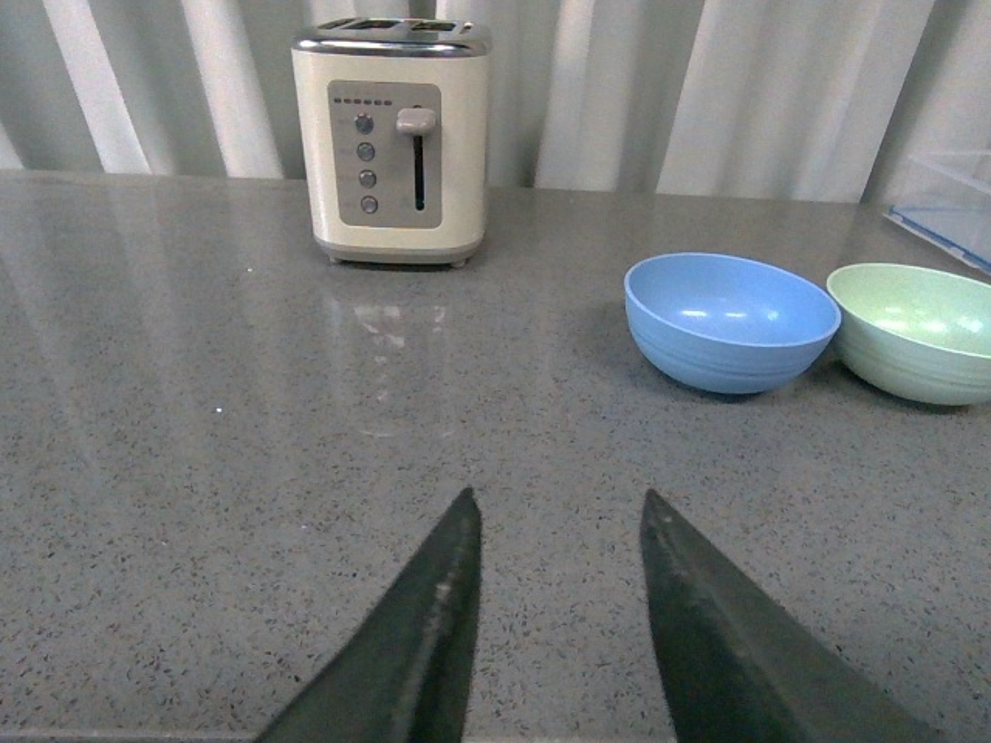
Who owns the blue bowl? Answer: Can't tell from the photo
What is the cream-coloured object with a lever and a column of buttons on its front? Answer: A toaster
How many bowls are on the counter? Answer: There are two bowls on the counter.
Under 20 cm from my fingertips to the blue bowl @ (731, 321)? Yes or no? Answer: no
